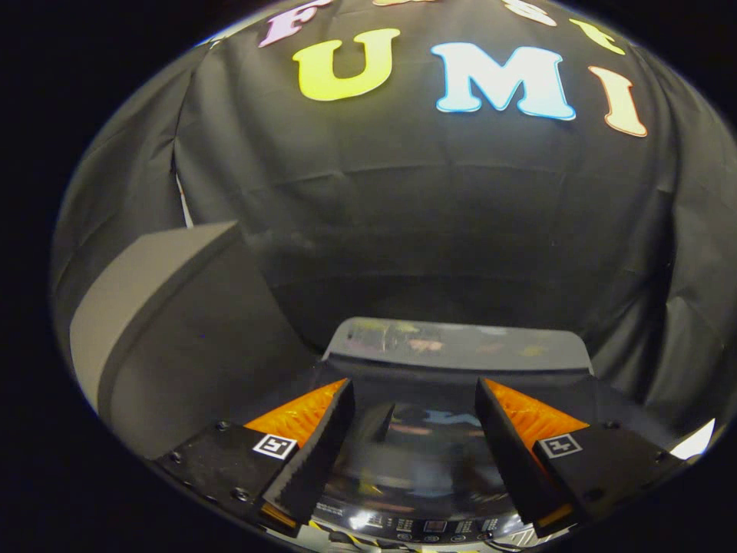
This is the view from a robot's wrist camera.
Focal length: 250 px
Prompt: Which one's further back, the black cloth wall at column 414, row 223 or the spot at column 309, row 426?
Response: The black cloth wall at column 414, row 223.

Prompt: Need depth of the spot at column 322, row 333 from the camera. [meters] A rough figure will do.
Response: 0.99 meters.

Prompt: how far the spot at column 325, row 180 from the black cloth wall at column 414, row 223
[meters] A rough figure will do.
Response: 0.29 meters.

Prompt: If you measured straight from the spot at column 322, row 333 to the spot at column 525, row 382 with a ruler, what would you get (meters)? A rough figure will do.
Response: 0.86 meters.

